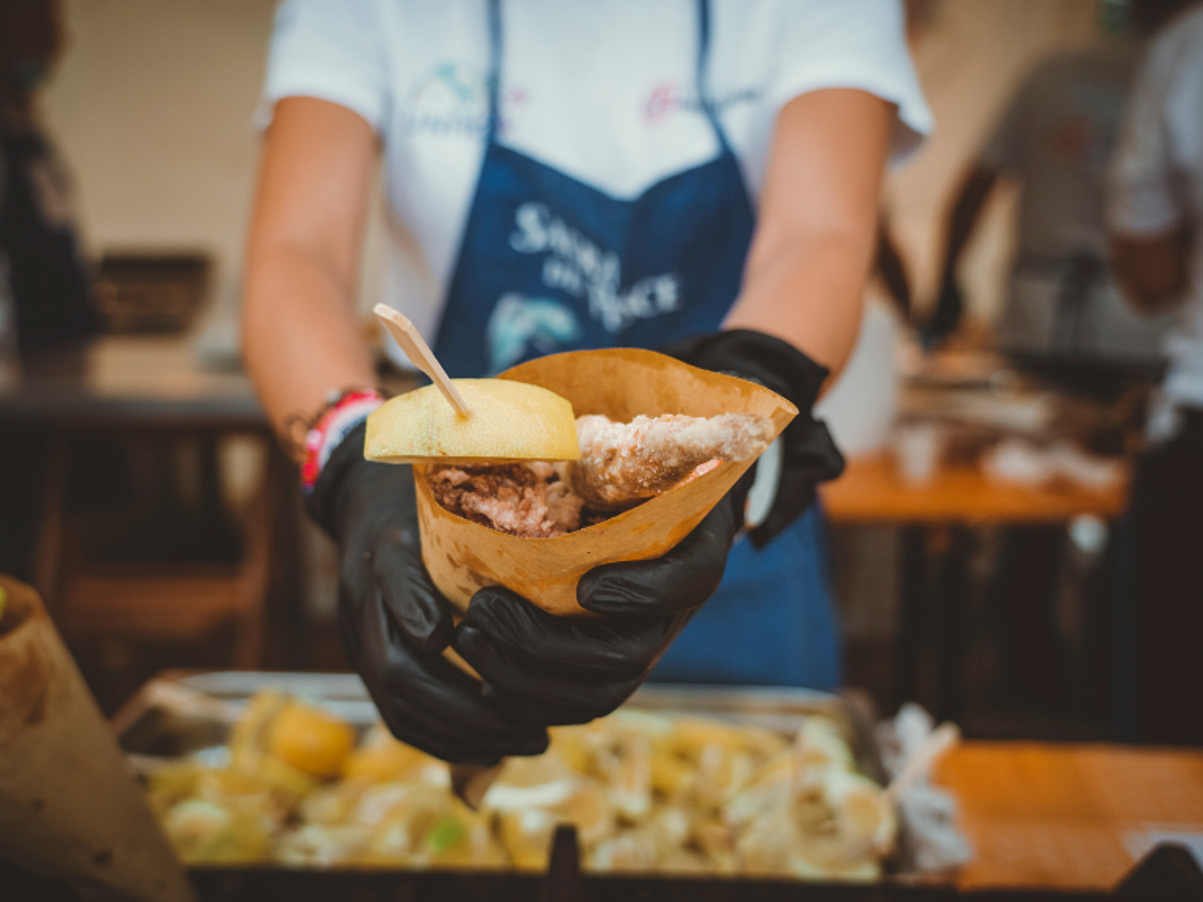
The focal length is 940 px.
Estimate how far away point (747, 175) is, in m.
0.631
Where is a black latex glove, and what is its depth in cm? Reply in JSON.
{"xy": [405, 616], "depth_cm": 34.6}
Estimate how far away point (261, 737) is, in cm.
56.8
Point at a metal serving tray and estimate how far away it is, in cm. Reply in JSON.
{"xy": [219, 702], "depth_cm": 61.7}
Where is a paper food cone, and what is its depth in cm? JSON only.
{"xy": [621, 533], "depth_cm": 30.1}
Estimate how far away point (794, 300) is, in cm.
47.7
